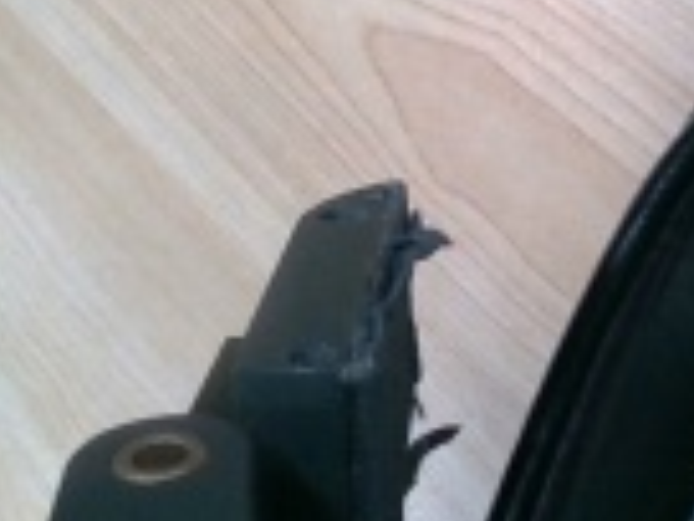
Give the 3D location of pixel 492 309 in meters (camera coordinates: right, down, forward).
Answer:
(0.025, 0.008, 0.187)

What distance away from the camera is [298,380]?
0.247ft

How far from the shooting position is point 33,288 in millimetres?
239

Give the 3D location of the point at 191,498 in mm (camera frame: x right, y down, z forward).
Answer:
(-9, 14, 69)

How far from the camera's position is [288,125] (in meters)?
0.212

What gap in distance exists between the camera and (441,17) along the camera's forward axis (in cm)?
19.8

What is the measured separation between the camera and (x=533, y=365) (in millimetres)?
182

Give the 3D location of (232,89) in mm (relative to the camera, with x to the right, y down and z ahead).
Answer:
(-21, -33, 220)

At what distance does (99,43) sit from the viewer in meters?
0.238

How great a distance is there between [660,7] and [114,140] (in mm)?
114

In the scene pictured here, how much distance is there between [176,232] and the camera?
0.222 meters

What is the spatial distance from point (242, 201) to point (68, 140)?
0.046 m

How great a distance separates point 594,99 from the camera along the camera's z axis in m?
0.182

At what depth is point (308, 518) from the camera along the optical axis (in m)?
0.078
